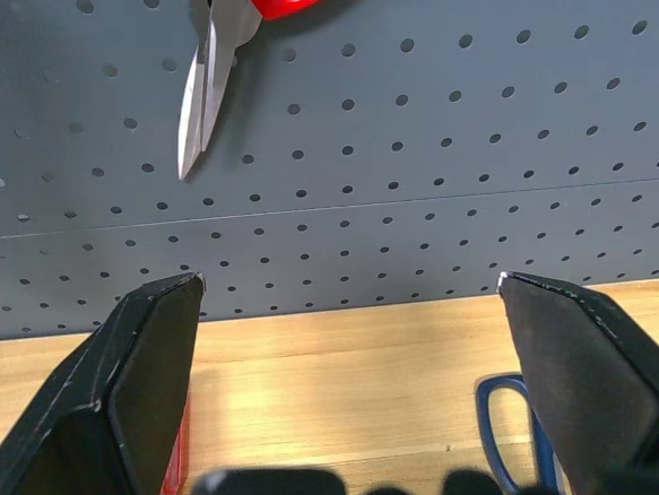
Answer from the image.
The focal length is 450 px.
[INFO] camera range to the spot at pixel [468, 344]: 0.280m
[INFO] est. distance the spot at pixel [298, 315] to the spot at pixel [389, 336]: 0.061m
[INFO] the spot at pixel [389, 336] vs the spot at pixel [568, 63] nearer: the spot at pixel [568, 63]
